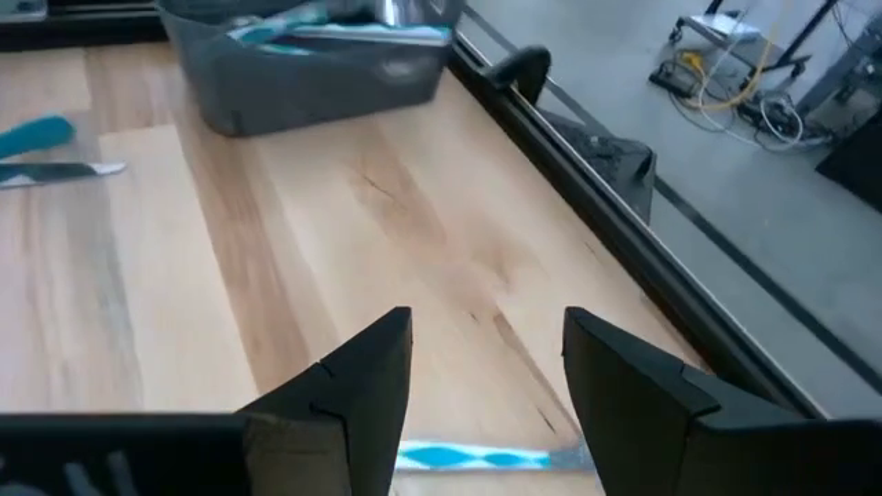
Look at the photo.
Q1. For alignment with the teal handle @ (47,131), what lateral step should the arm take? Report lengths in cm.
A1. left 24.7 cm

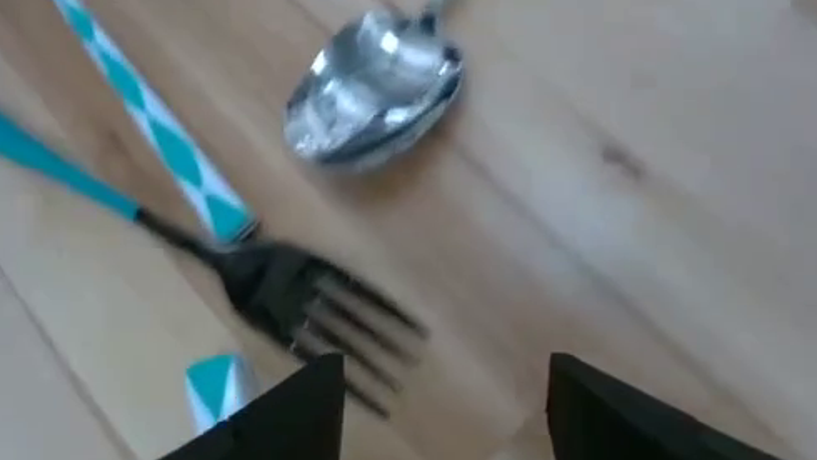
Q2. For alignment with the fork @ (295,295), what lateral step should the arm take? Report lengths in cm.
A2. left 3.7 cm

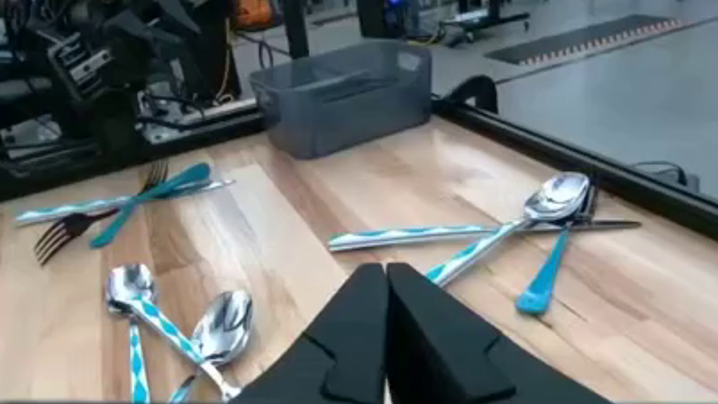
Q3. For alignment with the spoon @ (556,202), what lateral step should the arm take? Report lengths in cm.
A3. right 16.0 cm

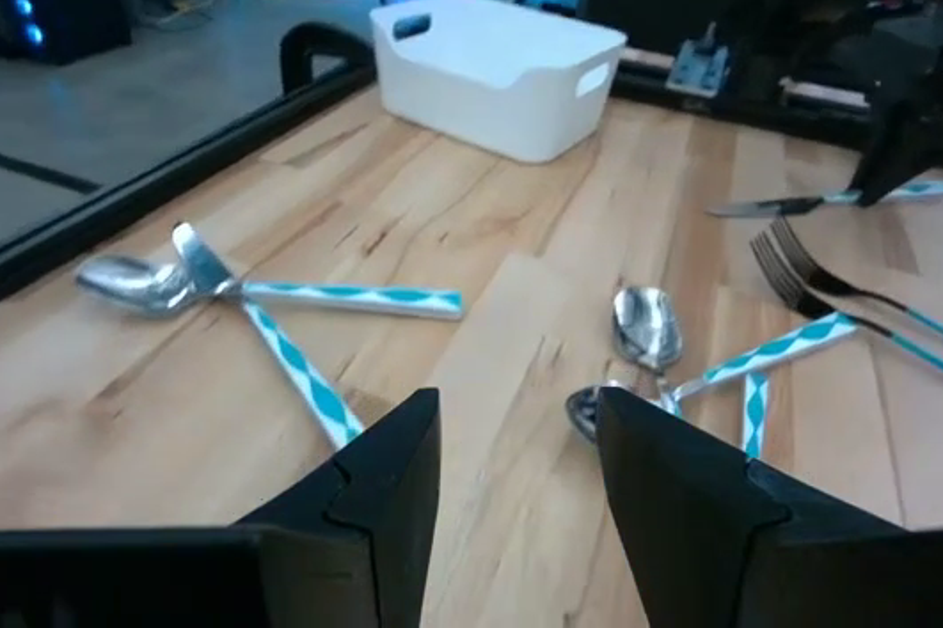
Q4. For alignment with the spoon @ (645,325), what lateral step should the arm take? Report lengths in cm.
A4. right 8.4 cm

